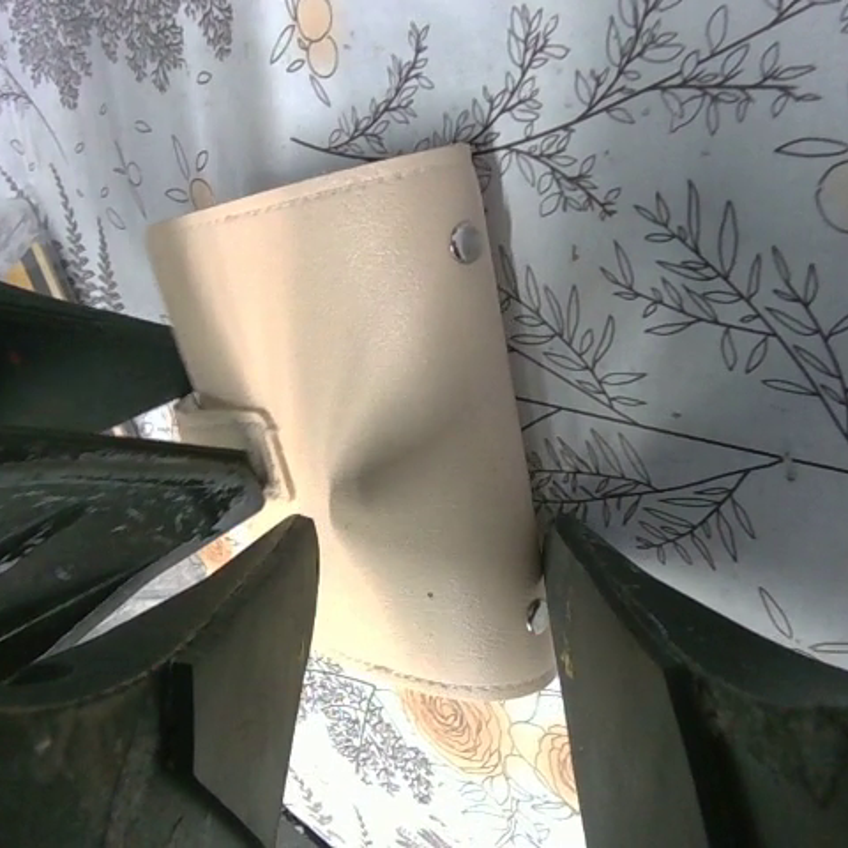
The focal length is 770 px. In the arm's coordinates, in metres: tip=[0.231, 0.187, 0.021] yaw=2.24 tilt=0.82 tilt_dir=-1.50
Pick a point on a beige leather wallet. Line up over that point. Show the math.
Beige leather wallet: at (336, 317)
Spot straight below the gripper: (430, 526)
Offset right in the picture ≈ -0.018 m
Offset up in the picture ≈ 0.040 m
Picture right, in the arm's axes = (cos(yaw), sin(yaw)) = (cos(2.24), sin(2.24)) = (-0.620, 0.784)
Picture up, in the arm's axes = (-sin(yaw), cos(yaw)) = (-0.784, -0.620)
Move = offset right · picture right + offset up · picture up = -0.018 · (-0.620, 0.784) + 0.040 · (-0.784, -0.620) = (-0.020, -0.039) m
Target = tip + move = (0.231, 0.187) + (-0.020, -0.039) = (0.211, 0.148) m
Length of the move = √((-0.020)² + (-0.039)²) = 0.044 m
Lined up before moving (within 0.02 m)? 0.044 ≥ 0.02, so no
